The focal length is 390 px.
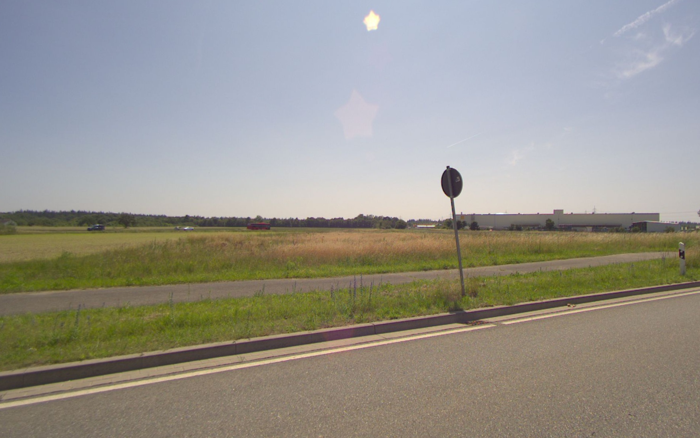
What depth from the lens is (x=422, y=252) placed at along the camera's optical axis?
56.4 feet

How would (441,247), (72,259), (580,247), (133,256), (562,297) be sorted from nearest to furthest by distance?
(562,297) < (72,259) < (133,256) < (441,247) < (580,247)

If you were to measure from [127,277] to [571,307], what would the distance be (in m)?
10.1

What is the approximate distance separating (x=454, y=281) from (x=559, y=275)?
3.88 m

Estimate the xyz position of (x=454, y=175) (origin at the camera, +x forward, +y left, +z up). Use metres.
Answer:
(7.87, -2.11, 0.85)

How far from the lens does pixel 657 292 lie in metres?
8.92

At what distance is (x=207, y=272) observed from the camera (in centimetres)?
1105

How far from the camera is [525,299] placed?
7542mm

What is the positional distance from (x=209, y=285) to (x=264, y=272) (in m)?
2.29

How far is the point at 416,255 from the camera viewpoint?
16533 mm

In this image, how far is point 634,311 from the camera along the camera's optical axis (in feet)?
22.3

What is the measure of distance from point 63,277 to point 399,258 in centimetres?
1064

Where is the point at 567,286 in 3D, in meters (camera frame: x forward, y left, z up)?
(9.07, -5.11, -1.52)

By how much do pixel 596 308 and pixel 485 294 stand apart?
1.96m

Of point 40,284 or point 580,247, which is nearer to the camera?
point 40,284

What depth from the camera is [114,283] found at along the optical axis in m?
9.48

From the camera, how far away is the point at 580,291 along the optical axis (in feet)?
27.5

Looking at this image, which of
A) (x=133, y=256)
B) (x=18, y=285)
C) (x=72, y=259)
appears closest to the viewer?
(x=18, y=285)

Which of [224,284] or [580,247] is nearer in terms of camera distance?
[224,284]

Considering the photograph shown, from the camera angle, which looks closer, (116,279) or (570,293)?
(570,293)

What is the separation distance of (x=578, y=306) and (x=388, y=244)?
9734 mm

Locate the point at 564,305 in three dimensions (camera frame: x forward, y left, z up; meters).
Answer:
(7.33, -4.07, -1.58)

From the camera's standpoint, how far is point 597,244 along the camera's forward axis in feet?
86.8
